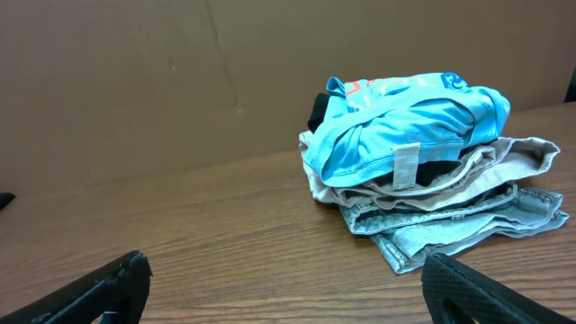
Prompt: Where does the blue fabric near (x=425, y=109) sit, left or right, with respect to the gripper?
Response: Should be right.

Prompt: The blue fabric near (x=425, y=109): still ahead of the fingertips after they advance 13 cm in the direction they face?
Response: Yes.

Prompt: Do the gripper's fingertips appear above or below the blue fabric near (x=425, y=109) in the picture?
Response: The gripper's fingertips appear below the blue fabric near (x=425, y=109) in the picture.

